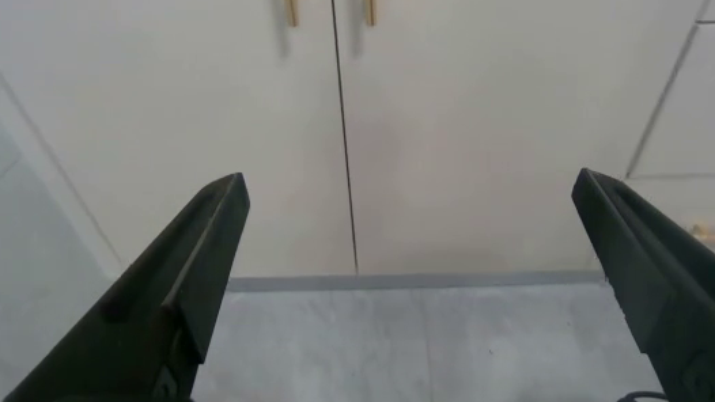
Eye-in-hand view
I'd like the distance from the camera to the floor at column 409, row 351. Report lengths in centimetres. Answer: Roughly 77.9 cm.
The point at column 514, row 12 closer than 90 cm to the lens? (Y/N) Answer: Y.
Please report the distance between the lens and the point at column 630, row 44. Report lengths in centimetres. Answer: Roughly 45.6 cm.
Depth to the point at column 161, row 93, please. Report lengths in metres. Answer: Roughly 0.512 m.
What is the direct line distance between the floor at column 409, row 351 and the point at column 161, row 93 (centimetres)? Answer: Roughly 56.7 cm.
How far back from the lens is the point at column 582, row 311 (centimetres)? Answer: Roughly 81.3 cm.
